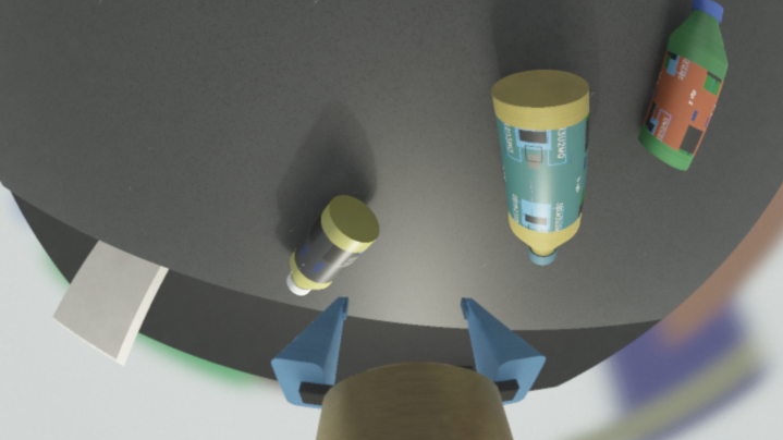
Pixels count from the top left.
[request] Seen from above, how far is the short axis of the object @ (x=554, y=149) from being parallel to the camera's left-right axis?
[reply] 20°
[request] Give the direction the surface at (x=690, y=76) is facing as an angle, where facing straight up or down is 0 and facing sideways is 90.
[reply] 57°
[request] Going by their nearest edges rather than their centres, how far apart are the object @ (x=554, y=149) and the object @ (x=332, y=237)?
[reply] 0.114 m
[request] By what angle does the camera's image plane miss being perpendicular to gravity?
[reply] 43°
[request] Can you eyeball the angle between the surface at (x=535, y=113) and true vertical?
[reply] 59°
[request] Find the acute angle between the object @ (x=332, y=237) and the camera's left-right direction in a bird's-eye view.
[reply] 54°
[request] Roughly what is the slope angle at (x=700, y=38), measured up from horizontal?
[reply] 63°
